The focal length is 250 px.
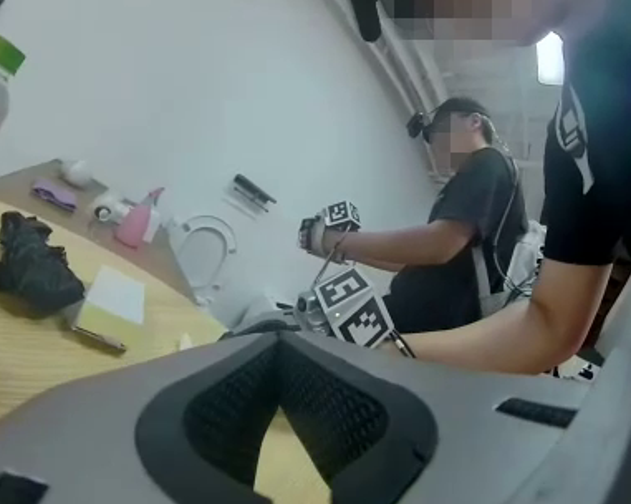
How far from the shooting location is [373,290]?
0.27 m

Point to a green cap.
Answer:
(4, 55)

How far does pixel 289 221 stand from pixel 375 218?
1021 millimetres

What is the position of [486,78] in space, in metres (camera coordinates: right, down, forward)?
(1.477, -1.344, 1.599)

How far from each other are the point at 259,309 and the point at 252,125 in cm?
118.9

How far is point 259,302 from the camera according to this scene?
173.1cm

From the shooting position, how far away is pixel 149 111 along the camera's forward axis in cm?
90.3

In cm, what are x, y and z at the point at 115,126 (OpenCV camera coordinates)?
(-91.0, -54.5, 82.8)

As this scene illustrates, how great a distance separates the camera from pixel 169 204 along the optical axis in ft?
3.77

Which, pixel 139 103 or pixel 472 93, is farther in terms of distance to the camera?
pixel 472 93

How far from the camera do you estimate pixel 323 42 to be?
1348mm

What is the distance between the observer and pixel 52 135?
653 mm

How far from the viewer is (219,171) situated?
49.54 inches

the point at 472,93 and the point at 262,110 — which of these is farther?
the point at 472,93

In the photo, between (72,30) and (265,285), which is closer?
(72,30)

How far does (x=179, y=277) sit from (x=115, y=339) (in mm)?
514

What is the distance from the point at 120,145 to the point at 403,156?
7.865 feet

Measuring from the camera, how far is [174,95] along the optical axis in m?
0.94
